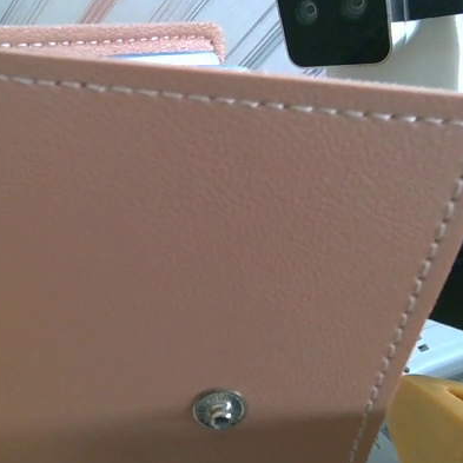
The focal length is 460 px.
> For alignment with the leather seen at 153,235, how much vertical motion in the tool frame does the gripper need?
44 mm up.
